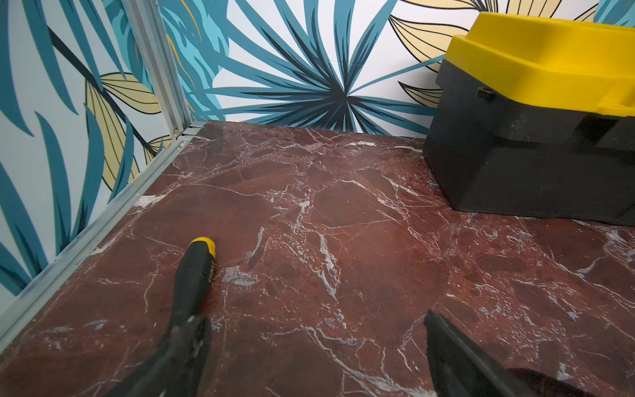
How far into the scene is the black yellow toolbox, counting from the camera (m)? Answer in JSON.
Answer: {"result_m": 0.185}
